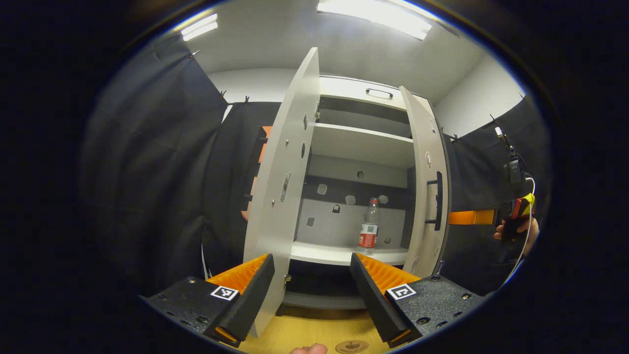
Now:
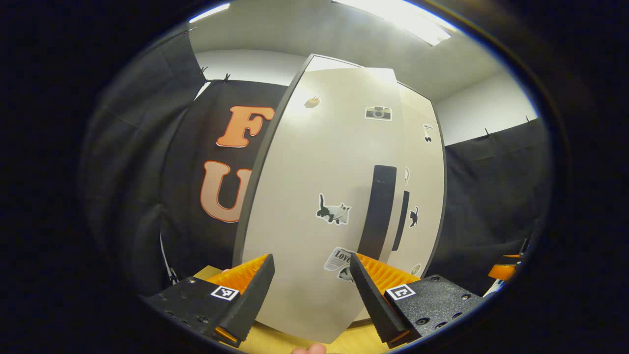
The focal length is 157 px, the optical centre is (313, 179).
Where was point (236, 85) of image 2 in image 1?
[257, 106]
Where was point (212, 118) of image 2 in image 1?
[242, 139]
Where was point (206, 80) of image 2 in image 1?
[228, 104]
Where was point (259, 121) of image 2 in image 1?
hidden
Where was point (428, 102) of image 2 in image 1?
[425, 102]
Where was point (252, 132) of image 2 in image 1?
hidden
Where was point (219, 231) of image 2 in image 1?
hidden
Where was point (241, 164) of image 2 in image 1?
hidden
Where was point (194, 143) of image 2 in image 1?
[229, 161]
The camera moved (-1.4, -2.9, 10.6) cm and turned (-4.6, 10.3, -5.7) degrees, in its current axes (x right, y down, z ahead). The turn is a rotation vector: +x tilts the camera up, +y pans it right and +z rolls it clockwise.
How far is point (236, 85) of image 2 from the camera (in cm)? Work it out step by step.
In image 1: (257, 106)
Lens distortion: too large to triangulate
Depth by eye ≈ 78.4 cm
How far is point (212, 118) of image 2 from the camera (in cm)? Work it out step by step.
In image 1: (242, 139)
Lens distortion: too large to triangulate
Depth by eye ≈ 70.1 cm
